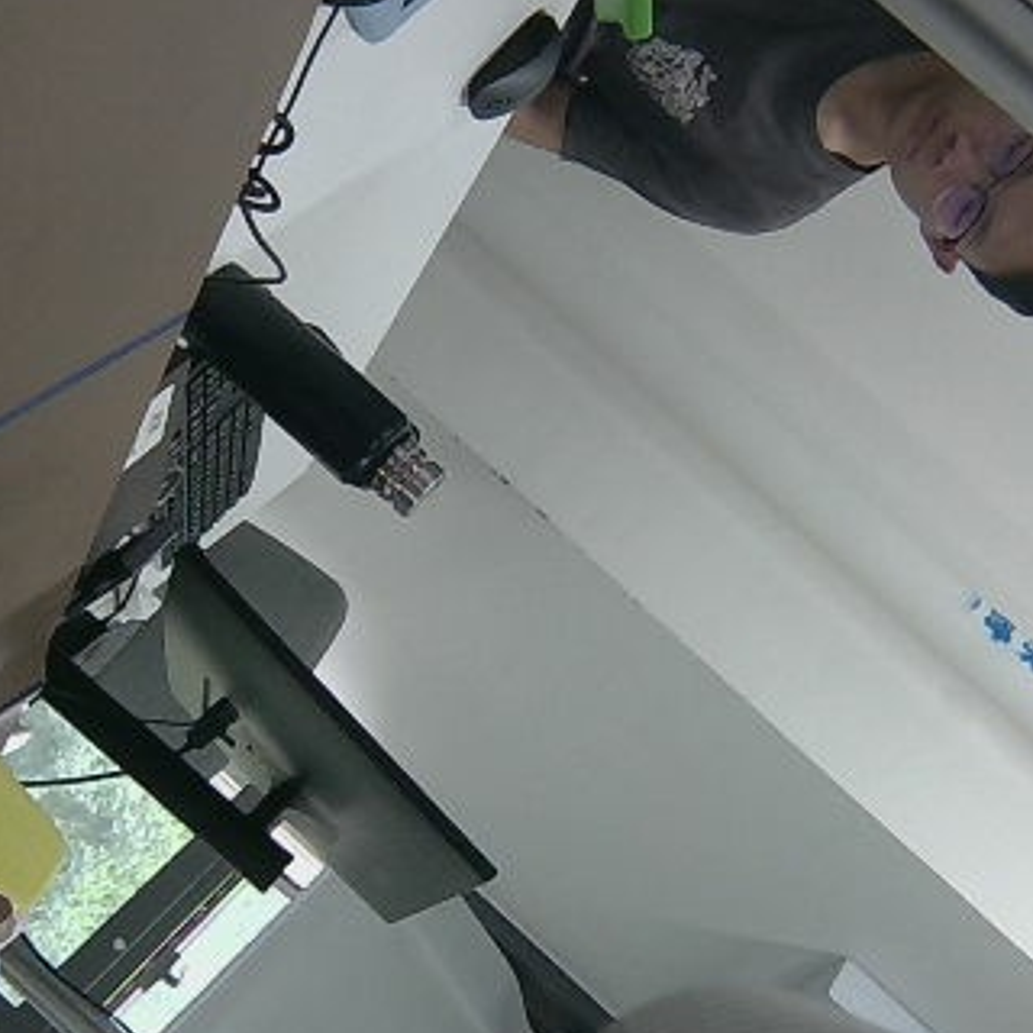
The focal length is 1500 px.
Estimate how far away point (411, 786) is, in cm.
102.5
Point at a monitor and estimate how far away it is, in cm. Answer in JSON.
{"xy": [301, 750], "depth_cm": 113.7}
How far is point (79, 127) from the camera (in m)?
0.569
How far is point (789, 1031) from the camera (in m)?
0.196
